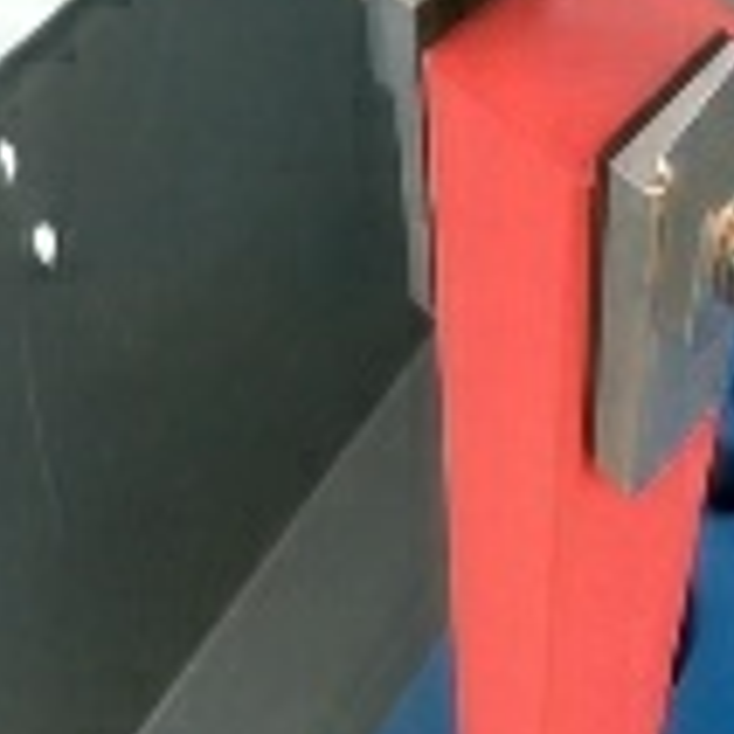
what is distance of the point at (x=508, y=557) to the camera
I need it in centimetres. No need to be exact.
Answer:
About 15 cm from the camera.
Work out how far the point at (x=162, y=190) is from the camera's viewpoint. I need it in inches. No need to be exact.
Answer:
Close to 13 in.
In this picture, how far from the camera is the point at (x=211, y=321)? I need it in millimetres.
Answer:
Somewhere near 343 mm.
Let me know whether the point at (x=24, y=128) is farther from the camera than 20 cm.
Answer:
Yes
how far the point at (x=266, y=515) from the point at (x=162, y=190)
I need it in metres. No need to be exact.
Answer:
Straight line: 0.10 m.
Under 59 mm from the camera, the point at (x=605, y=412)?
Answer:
No
